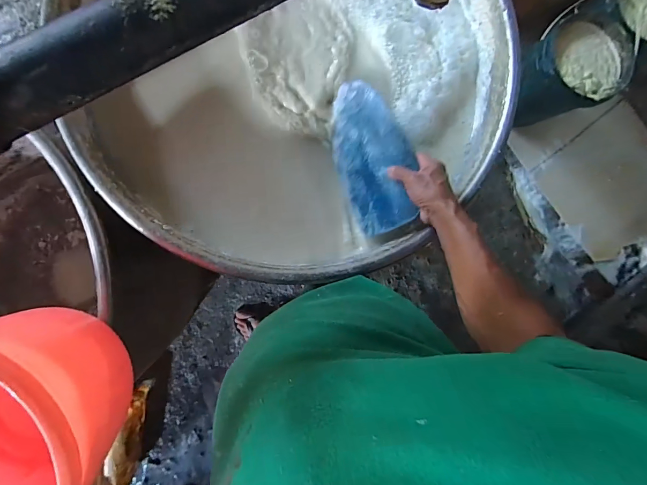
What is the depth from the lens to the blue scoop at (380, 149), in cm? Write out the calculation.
Edge pixels: (346, 82), (402, 228)
Real size parallel to the image plane: about 30.4 cm
Size in pixels = sqrt((402 - 346)^2 + (228 - 82)^2) = 156 px
Focal length: about 340 px
Depth = focal length * real size / size in pixels = 340 * 30.4 / 156 = 66.3 cm
